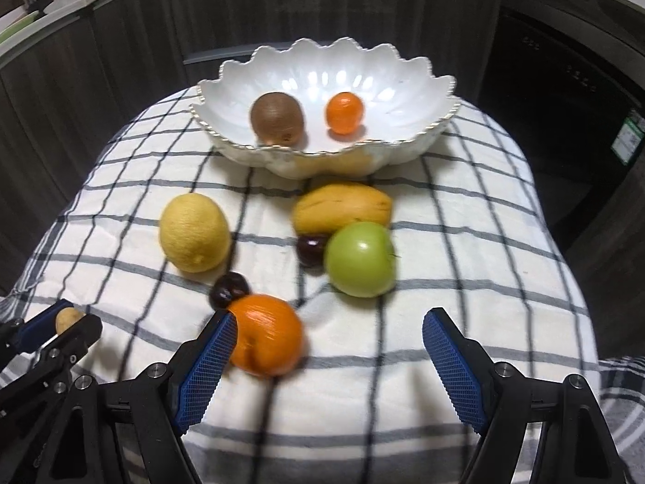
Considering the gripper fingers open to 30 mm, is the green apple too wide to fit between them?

Yep.

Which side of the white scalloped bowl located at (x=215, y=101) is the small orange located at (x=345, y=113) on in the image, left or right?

right

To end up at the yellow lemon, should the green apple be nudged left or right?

left

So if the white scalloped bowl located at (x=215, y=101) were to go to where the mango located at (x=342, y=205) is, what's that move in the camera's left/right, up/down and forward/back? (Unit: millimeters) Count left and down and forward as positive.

(-140, 131, -78)

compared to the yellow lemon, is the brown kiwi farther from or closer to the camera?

farther

